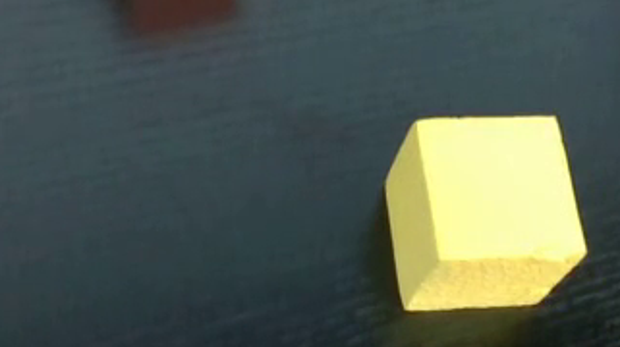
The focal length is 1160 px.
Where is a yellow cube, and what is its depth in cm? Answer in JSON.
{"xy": [487, 230], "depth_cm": 26.7}
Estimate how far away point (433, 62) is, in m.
0.332
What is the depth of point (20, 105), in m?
0.300
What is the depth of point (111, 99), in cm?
30.6
